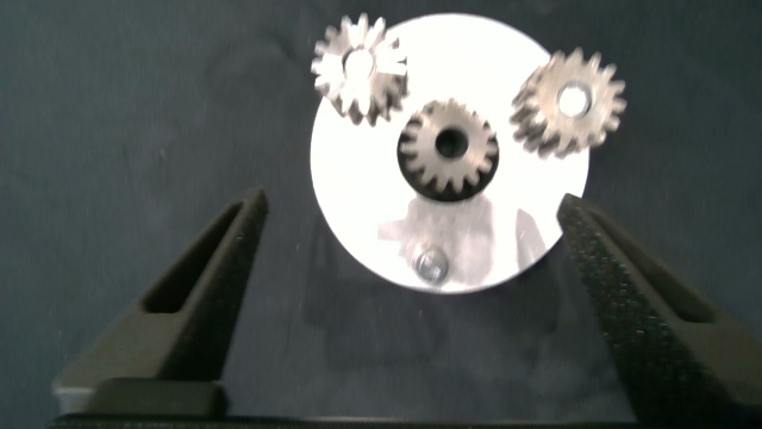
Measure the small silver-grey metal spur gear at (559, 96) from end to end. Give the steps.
Physical span ≈ 4.3 cm
Edge pixels: (535, 72), (604, 141)
Span in the image = sqrt((604 - 535)^2 + (141 - 72)^2) = 98 px
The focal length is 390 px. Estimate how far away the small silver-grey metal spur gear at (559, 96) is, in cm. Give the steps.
Depth = focal length * physical span / span in the image = 390 * 4.3 / 98 = 17.1 cm
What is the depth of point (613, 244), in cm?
9.7
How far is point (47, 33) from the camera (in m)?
0.211
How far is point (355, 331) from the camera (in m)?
0.201
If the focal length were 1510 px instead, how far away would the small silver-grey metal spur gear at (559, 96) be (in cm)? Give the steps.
Depth = focal length * physical span / span in the image = 1510 * 4.3 / 98 = 66.3 cm
